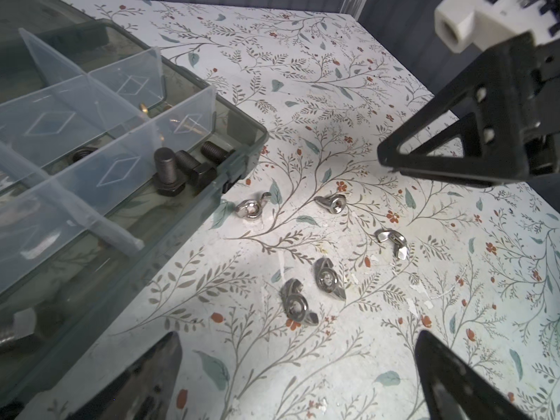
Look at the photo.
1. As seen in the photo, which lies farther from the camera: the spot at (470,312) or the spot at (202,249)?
Between the spot at (470,312) and the spot at (202,249), the one lying at greater depth is the spot at (470,312).
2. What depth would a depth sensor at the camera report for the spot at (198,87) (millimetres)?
In this image, the depth of the spot at (198,87) is roughly 241 millimetres.
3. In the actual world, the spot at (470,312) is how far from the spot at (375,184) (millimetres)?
The segment joining the spot at (470,312) and the spot at (375,184) has a length of 173 millimetres.
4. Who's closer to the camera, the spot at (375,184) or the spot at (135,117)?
Checking the spot at (375,184) against the spot at (135,117), the one with less depth is the spot at (135,117).
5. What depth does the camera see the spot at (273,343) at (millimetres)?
The depth of the spot at (273,343) is 187 millimetres.
